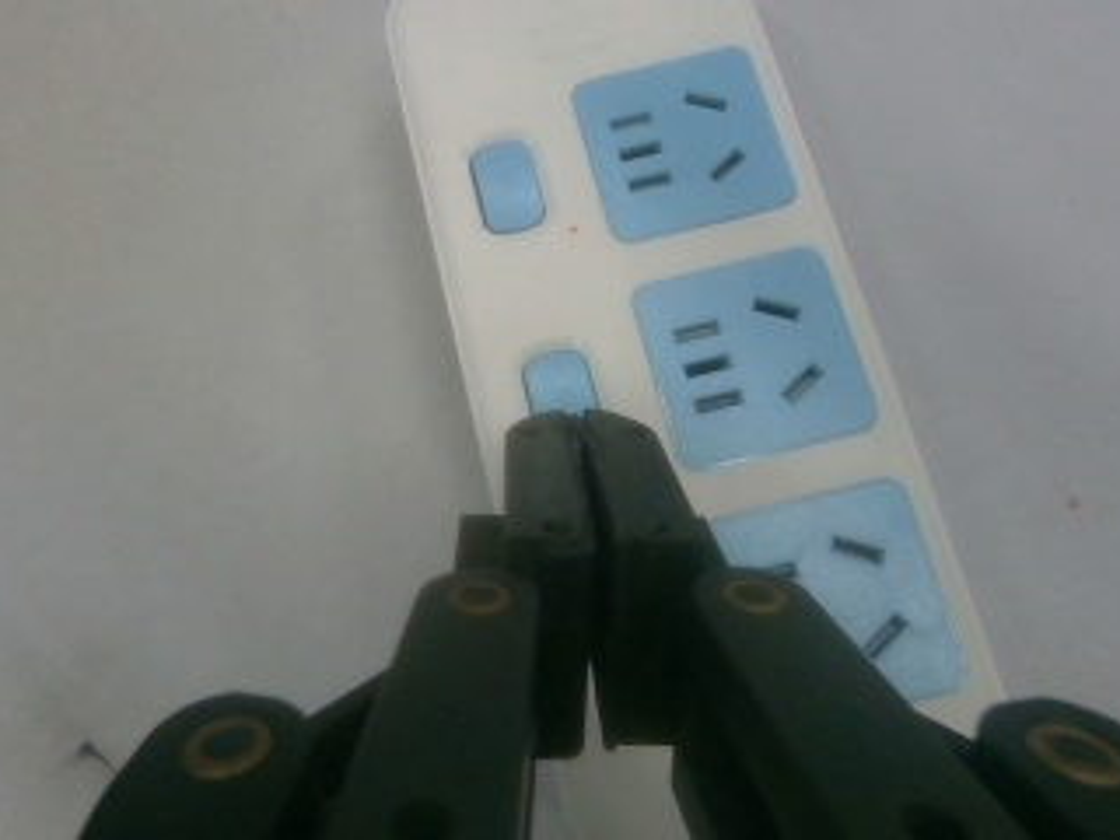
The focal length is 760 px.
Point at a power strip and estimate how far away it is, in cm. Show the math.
Location: (652, 292)
Edges: (481, 436), (863, 301)
Apparent span = √((863 − 481)² + (436 − 301)²) = 405 px
Actual span ≈ 6.8 cm
Depth = focal length × actual span ÷ apparent span = 760 × 6.8 ÷ 405 = 12.8 cm
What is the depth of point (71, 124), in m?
0.176
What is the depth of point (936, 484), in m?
0.150
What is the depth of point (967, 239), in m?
0.159
